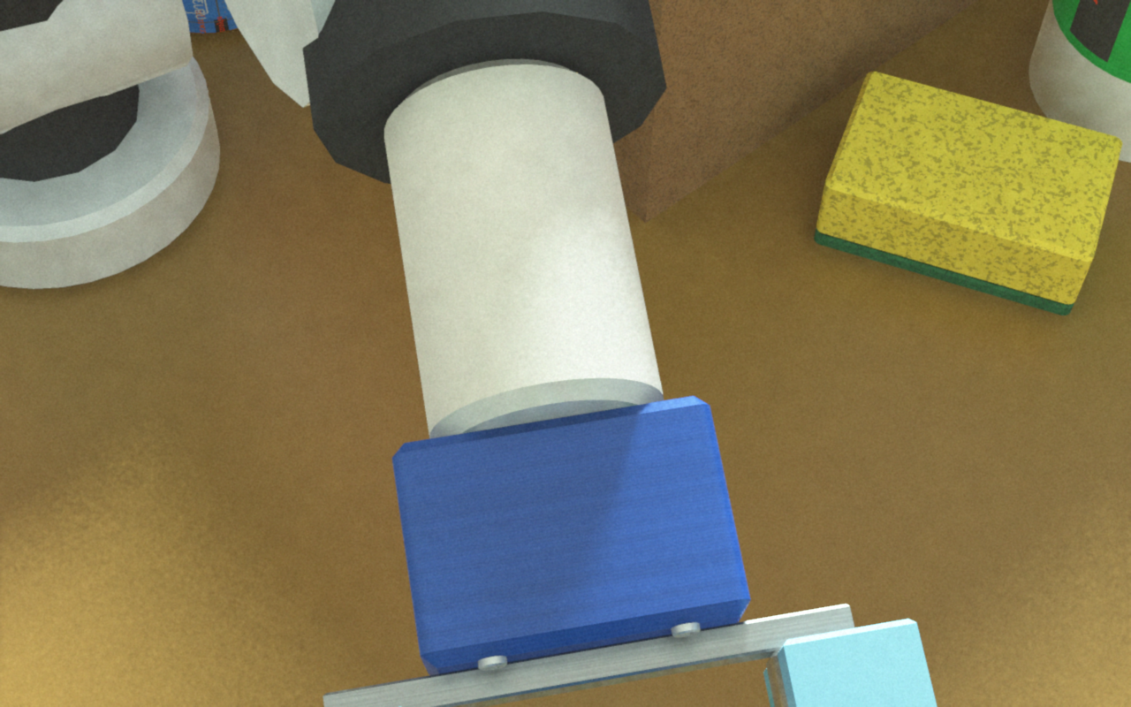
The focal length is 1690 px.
[request] Tell me the distance between the camera and point x=424, y=218. Roughly is fine.
[reply] 313mm
[request] point x=223, y=17 or point x=421, y=421 nearer to camera
[reply] point x=421, y=421
[request] How far back from the lens is the sponge seen at x=968, y=192? Roughly is fine.
[reply] 615mm
